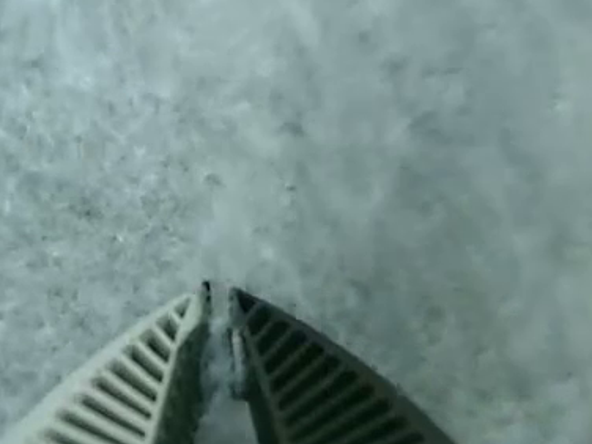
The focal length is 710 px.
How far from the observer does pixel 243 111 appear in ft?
0.434

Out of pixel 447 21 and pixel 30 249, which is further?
pixel 447 21

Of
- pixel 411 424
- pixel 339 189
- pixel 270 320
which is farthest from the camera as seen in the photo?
pixel 339 189

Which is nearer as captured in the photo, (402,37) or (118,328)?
(118,328)

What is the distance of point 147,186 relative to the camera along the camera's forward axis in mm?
126

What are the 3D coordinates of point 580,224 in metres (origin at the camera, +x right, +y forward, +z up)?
(0.062, 0.156, -0.001)

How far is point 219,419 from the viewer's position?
0.417 feet

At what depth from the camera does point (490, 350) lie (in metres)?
0.147

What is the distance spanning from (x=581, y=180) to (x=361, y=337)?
62 millimetres

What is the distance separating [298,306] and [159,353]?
3.2cm

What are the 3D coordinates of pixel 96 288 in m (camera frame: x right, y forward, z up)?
(-0.034, 0.122, -0.011)

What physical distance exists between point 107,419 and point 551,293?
0.324 feet

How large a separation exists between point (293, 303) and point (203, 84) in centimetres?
4.4

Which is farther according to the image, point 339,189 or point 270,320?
point 339,189

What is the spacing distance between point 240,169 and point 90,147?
0.027 m

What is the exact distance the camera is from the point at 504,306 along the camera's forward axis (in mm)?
149

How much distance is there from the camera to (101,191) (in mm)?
123

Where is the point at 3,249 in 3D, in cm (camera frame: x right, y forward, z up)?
(-4.8, 11.8, -0.5)

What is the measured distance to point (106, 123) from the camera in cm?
12.4

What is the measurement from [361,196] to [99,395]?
64 millimetres

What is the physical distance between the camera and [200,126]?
0.129 metres

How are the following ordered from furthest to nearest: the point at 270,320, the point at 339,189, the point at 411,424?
the point at 339,189, the point at 270,320, the point at 411,424

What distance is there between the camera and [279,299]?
0.435 feet
